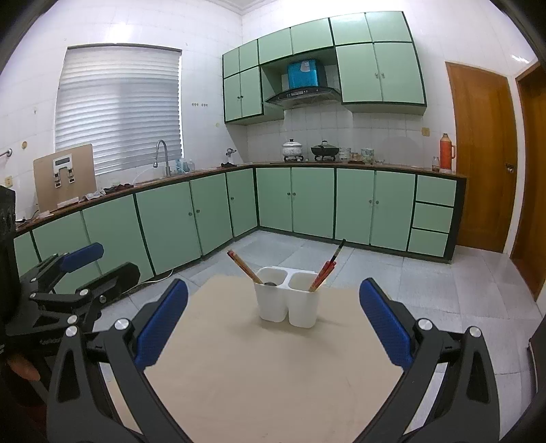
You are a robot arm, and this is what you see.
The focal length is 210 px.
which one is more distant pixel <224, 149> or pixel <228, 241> pixel <224, 149>
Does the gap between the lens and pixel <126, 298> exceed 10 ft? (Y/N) N
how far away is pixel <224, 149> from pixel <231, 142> about 0.5 ft
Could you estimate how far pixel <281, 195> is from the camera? about 7.2 ft
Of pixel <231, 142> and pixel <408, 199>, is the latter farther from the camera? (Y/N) N
